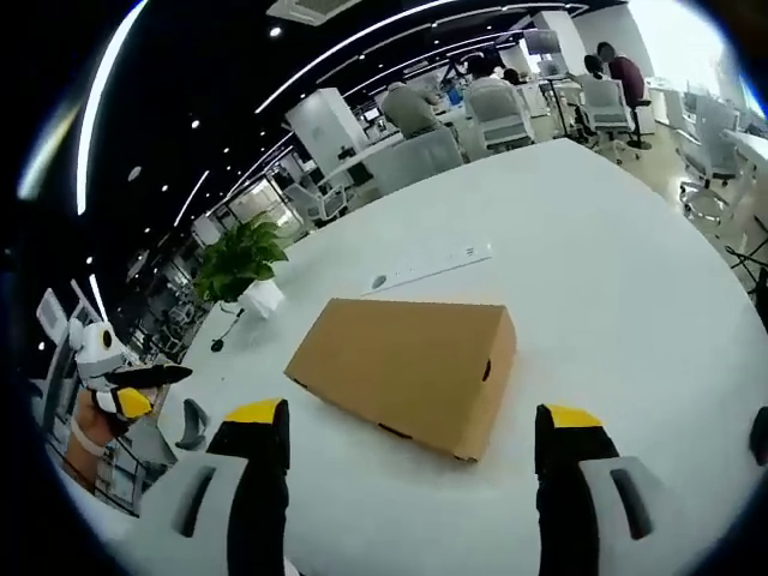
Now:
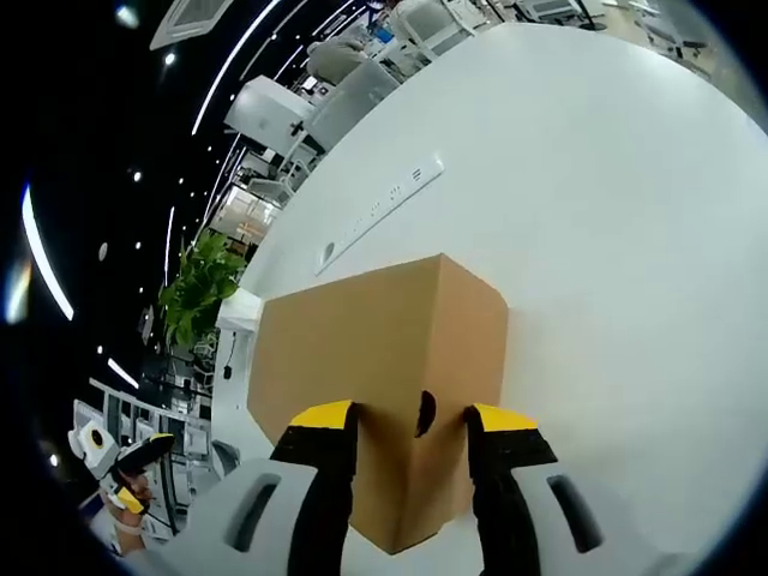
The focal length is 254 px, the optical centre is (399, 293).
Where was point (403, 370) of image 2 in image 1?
[479, 351]
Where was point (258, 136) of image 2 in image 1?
[308, 143]
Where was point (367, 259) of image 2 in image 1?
[416, 298]
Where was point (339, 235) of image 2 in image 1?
[390, 272]
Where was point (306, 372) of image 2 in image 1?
[397, 350]
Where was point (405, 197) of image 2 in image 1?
[457, 264]
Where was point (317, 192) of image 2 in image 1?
[368, 226]
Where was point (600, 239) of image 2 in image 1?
[577, 324]
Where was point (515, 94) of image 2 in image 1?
[555, 215]
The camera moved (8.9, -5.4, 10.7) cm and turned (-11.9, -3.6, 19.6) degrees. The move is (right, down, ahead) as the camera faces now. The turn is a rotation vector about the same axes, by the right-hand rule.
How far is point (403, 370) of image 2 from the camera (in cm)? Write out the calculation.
In image 1: (479, 351)
Lens distortion: small
With the camera's turn undone = (479, 351) rotated by (11.9, 3.6, -19.6) degrees = (502, 266)
Disparity in y = 266 - 370 = -104 px
Pixels from centre = 266 - 293 = -27 px
Depth = (focal length * move down - pixels from centre * move ahead) / disparity = (254 * (-5.4) - (-27) * 10.7) / (-104) = (-1371.6 - (-288.9)) / (-104) = -1082.7 / (-104) = 10.4 cm
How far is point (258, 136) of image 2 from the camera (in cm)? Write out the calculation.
In image 1: (308, 143)
Lens distortion: too large to triangulate
Depth ~ 399.9 cm
